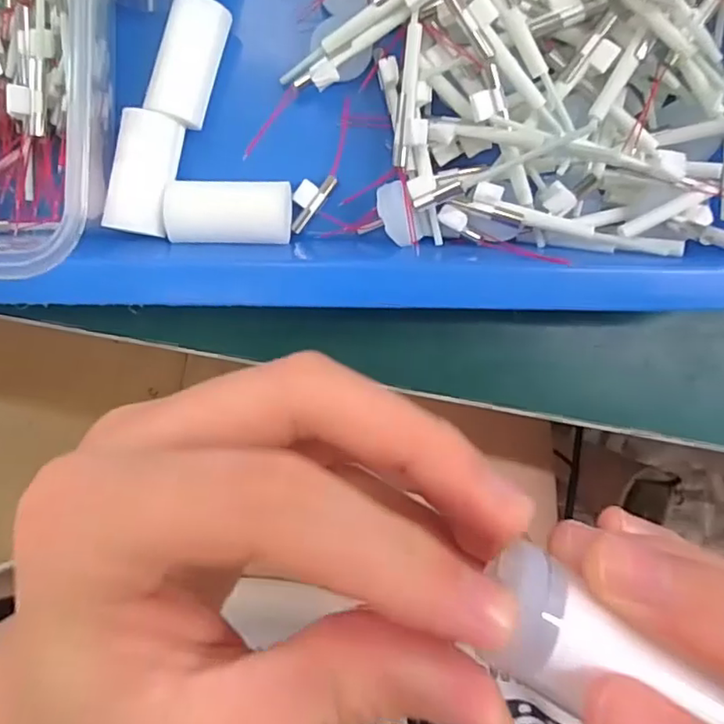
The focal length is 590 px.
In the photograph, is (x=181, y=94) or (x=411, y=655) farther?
(x=181, y=94)

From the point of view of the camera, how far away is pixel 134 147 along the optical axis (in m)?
0.184

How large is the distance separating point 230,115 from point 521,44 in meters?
0.099

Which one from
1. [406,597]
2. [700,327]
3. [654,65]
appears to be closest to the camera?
[406,597]

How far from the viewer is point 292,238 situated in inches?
7.88

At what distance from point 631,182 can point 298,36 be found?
0.403 feet

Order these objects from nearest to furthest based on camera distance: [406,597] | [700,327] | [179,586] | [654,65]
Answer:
[406,597] < [179,586] < [654,65] < [700,327]

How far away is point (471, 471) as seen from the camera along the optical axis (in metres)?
0.112

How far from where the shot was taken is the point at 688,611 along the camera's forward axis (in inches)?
3.91

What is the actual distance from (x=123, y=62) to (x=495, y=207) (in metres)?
0.140

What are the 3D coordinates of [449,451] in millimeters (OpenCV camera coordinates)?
(15, 15, 112)

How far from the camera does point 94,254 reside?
18.4 cm

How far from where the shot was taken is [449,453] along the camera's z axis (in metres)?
0.112

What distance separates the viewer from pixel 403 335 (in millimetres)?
208

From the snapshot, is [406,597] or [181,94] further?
[181,94]

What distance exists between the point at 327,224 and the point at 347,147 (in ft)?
0.090

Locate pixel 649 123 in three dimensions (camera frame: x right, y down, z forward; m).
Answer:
(0.095, -0.080, 0.195)

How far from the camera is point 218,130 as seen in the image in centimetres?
19.6

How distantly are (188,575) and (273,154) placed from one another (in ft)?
0.460

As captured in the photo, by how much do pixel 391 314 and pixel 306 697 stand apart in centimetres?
12.3

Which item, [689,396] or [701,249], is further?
[689,396]

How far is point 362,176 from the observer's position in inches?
7.88

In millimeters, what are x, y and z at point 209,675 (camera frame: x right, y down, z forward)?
(-27, 54, 112)
